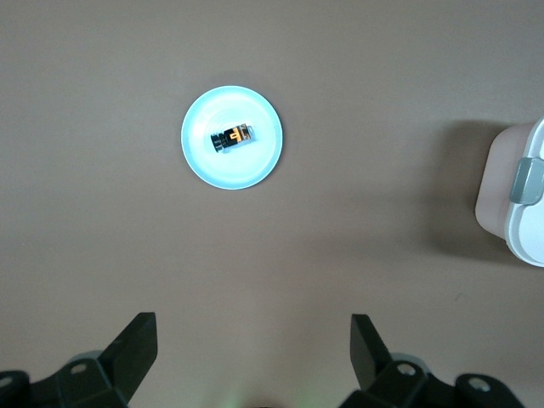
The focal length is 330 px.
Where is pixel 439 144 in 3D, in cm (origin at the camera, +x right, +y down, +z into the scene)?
(30.1, -11.7, 60.1)

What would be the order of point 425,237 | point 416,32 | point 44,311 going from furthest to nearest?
point 44,311 > point 425,237 > point 416,32

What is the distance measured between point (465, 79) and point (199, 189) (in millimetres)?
523

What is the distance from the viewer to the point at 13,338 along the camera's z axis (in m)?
0.700

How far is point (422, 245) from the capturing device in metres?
0.633

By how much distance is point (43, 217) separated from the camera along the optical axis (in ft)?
2.148

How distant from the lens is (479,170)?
1.986 ft

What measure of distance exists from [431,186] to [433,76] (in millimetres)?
198

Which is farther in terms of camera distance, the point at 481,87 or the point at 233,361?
the point at 233,361

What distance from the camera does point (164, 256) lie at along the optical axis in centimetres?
65.8

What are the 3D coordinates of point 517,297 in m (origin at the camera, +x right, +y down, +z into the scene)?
(0.476, 0.177, 0.641)

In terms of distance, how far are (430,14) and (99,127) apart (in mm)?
632

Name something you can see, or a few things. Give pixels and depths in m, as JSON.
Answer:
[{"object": "orange switch", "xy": [233, 137], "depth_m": 0.575}, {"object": "white lidded box", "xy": [510, 196], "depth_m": 0.472}, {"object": "light blue plate", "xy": [254, 169], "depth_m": 0.615}]

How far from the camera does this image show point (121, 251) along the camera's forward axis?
660 mm

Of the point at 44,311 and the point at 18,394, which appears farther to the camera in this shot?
the point at 44,311

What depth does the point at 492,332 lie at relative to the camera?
0.655 m

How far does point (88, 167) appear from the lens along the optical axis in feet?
2.084

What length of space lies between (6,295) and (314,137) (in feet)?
2.338
